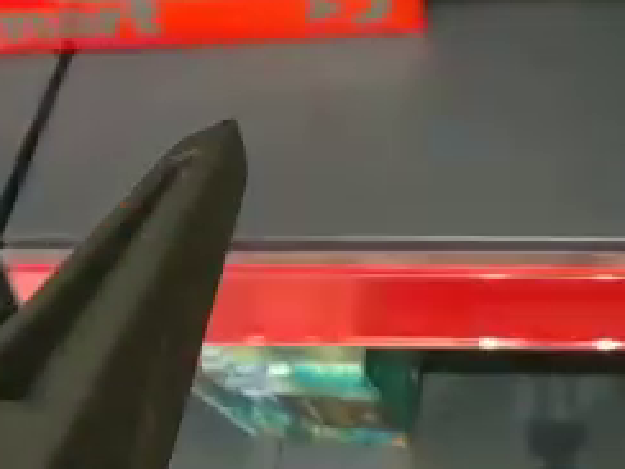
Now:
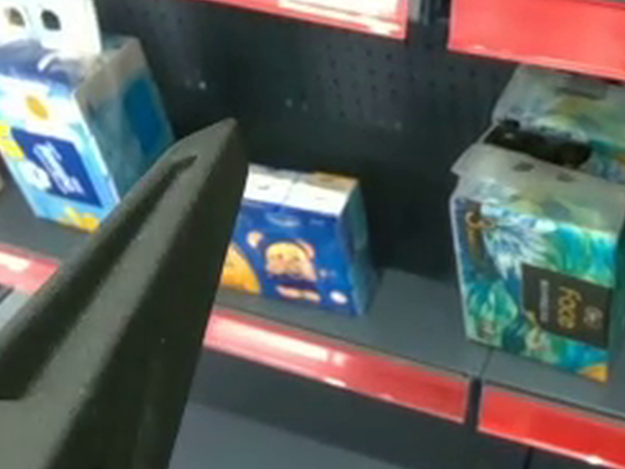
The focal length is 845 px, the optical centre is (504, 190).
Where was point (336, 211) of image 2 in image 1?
hidden
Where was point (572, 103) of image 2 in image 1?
hidden
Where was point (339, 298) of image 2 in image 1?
hidden
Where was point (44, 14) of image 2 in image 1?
out of view
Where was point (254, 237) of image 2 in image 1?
out of view
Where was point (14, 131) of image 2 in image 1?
out of view
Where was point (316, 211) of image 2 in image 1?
hidden
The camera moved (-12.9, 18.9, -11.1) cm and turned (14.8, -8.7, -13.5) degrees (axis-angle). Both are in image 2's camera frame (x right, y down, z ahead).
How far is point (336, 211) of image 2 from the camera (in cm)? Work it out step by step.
Match in image 1: hidden, so can't triangulate
Depth by eye: about 66.3 cm
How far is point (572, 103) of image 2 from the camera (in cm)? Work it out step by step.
Match in image 1: hidden, so can't triangulate
Depth by eye: about 67.6 cm
